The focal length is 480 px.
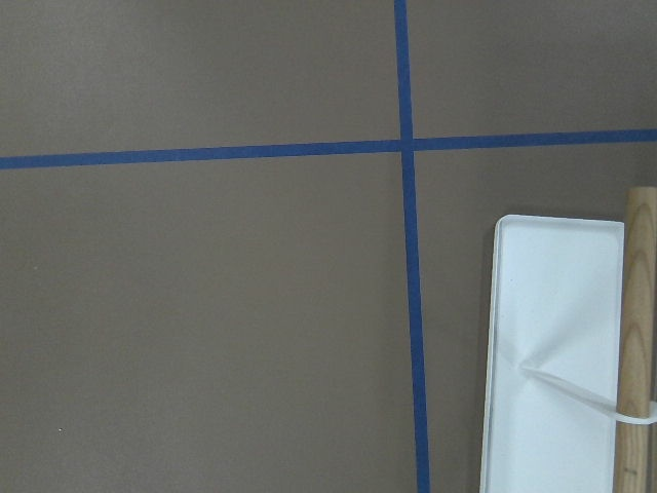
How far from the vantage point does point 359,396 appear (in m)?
0.377

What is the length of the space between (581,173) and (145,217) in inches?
13.95

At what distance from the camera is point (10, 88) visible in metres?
0.398

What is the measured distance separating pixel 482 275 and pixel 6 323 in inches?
15.23

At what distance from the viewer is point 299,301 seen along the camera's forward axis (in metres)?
0.383

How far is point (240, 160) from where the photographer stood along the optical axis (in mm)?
390

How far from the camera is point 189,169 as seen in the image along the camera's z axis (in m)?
0.391

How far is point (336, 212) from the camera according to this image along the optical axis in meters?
0.386

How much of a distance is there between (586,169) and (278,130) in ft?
0.822

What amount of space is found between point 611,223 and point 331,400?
0.859 feet

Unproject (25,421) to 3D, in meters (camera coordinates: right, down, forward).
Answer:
(-0.244, 0.139, 0.382)

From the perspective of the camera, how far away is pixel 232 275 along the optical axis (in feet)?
1.263

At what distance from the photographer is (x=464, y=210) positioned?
15.11 inches

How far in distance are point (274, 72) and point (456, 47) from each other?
15.0 centimetres

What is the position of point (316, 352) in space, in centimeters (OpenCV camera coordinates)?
(-1.0, 8.2, 38.0)

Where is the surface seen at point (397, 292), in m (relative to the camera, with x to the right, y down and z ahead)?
(0.055, 0.034, 0.381)

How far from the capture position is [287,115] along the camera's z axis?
391 mm

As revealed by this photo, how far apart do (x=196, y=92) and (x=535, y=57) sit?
279mm
